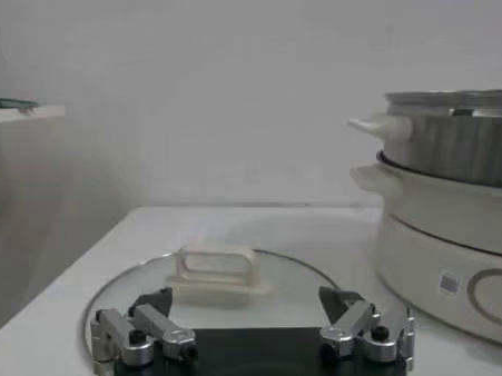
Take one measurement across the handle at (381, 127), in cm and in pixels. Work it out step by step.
True size ≈ 5.5 cm
Endpoints: (353, 127), (412, 127)
Size in pixels = 412 - 353 = 59 px
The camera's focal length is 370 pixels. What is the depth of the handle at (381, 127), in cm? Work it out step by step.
Distance = focal length · true size / size in pixels = 370 · 5.5 / 59 = 34.5 cm
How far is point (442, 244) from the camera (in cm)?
33.0
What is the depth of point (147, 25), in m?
0.674
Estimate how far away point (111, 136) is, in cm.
74.8
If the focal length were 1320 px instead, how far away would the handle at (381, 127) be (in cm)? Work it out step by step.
Distance = focal length · true size / size in pixels = 1320 · 5.5 / 59 = 123.1 cm
